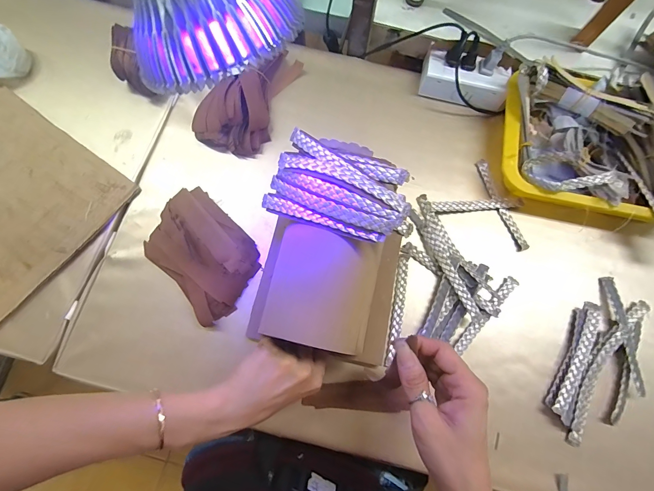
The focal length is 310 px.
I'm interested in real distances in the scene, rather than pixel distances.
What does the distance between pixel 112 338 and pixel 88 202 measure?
176 mm

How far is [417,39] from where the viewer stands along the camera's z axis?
1.565 ft

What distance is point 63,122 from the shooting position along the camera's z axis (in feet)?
1.41

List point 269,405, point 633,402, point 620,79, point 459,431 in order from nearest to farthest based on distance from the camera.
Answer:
point 459,431 < point 269,405 < point 633,402 < point 620,79

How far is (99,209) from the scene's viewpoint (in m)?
0.40

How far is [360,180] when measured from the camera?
27.5 cm

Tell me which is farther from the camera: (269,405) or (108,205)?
(108,205)

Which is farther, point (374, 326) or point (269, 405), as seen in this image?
point (374, 326)

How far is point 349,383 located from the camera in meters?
0.36

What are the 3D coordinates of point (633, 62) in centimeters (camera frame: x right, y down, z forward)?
(43.6, -26.0, 44.0)

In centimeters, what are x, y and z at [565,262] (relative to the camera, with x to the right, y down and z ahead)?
(31.3, 2.2, 40.6)

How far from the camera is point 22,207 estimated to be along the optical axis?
0.40 meters

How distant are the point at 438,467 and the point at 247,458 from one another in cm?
23.1

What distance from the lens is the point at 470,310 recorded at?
1.187 feet

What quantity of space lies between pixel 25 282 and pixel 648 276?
0.78 m

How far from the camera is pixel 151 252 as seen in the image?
38.0cm

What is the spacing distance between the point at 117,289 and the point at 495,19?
0.65m

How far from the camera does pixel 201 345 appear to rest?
0.36 m

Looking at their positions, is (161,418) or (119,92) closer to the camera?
(161,418)

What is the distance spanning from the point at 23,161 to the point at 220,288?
32.5 cm

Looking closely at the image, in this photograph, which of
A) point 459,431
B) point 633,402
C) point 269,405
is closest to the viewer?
point 459,431

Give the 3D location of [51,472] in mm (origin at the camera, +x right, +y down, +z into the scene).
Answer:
(-194, 160, 218)

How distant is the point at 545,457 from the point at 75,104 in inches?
29.42
